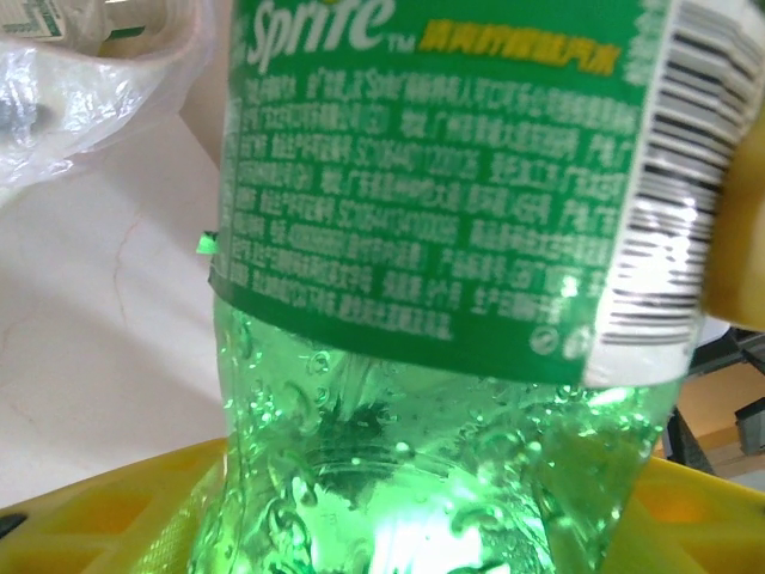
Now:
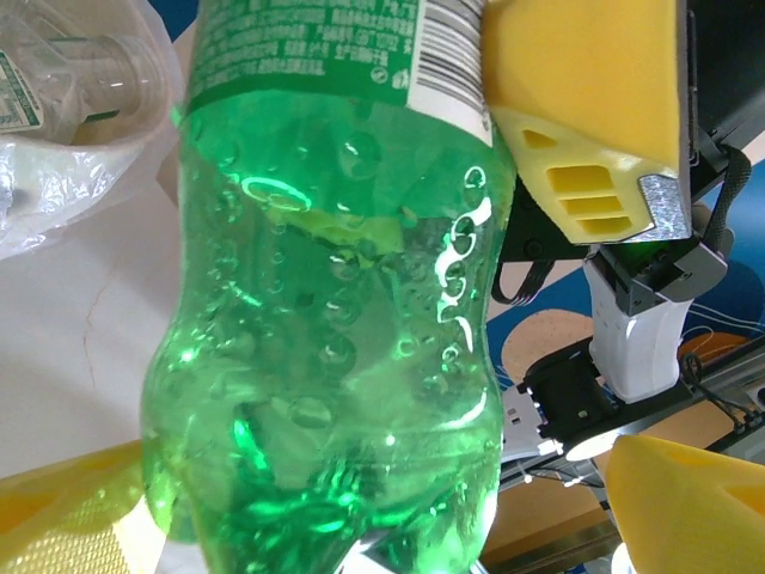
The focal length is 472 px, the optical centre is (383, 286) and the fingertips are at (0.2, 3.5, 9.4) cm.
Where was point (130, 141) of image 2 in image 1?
[158, 58]
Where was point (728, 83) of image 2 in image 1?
out of view
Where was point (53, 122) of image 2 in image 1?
[75, 35]
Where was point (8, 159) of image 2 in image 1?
[30, 67]
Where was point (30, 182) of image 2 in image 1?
[53, 96]
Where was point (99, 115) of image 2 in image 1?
[124, 31]
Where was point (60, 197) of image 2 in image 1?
[85, 115]
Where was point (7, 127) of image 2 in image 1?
[28, 36]
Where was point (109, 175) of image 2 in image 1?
[136, 93]
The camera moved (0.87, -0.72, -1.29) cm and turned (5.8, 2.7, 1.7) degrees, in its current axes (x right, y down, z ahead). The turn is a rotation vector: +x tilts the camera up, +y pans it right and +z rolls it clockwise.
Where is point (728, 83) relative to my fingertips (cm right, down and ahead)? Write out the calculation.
Same point in image 1: out of view, so can't triangulate
Depth ≈ 17.6 cm
Right of the camera ≈ 13.1 cm
Down from the camera ≈ -7.7 cm
From the fingertips = (right, down, depth) - fingertips = (13.1, -7.7, 17.6) - (0.2, 3.5, 9.4) = (12.9, -11.2, 8.2) cm
Would closing now pinch that exact spot? no
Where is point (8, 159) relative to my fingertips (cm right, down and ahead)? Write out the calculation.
Same point in image 1: (30, 67)
Lens distortion: small
Without the rotation = (30, 67) rotated by (-5.8, -2.7, -1.7) degrees = (4, 126)
Parallax in y = 126 - 159 = -33 px
Pixels from centre = 126 - 286 = -160 px
Depth = (focal length · move down - pixels from centre · move ahead) / parallax = (472 · (-0.72) - (-160) · (-1.29)) / (-33) = (-339.84 - 206.4) / (-33) = -546.24 / (-33) = 16.6 cm
Right of the camera ≈ -13.4 cm
Down from the camera ≈ -4.5 cm
From the fingertips = (right, down, depth) - fingertips = (-13.4, -4.5, 16.6) - (0.2, 3.5, 9.4) = (-13.6, -8.0, 7.2) cm
Would closing now pinch that exact spot? no
